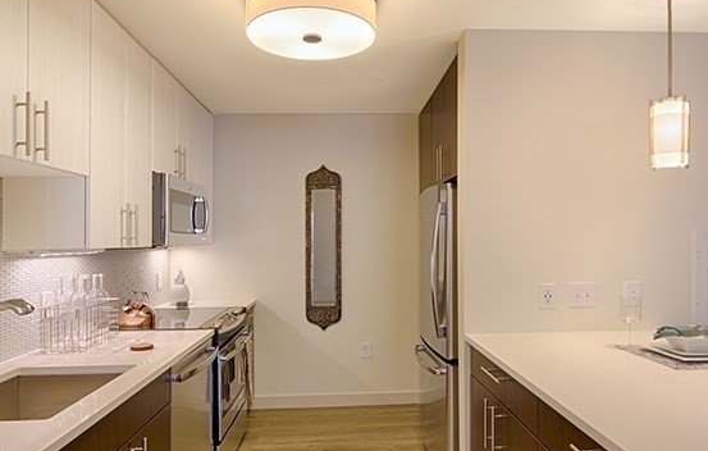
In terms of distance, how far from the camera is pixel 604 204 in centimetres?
264

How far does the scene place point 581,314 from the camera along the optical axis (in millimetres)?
2618

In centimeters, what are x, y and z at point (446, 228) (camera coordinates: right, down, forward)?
(48, 2, 295)

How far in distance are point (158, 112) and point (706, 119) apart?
281cm

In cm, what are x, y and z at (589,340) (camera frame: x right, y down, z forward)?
(102, 50, 240)

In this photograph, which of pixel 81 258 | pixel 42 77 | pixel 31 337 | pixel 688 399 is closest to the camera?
pixel 688 399

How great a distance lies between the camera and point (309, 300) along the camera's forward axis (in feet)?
14.9

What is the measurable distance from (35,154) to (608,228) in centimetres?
234

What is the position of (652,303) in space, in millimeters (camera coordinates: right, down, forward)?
(1418, 367, 2618)

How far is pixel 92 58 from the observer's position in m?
2.42

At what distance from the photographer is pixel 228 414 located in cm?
329

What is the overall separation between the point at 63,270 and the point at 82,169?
63 cm

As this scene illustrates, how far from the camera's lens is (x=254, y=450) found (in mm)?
3631

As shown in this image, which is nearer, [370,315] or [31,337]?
[31,337]

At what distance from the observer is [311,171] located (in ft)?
15.1

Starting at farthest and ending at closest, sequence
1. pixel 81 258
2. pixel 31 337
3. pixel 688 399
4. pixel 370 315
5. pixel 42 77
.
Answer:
pixel 370 315 > pixel 81 258 > pixel 31 337 > pixel 42 77 > pixel 688 399

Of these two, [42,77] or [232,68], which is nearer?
[42,77]

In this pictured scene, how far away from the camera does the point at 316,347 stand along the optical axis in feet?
14.9

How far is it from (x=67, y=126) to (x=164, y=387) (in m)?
1.04

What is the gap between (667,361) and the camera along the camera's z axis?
1934 millimetres

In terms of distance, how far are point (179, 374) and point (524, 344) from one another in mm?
1449

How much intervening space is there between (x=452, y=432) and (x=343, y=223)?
210cm

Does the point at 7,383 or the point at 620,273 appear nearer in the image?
the point at 7,383
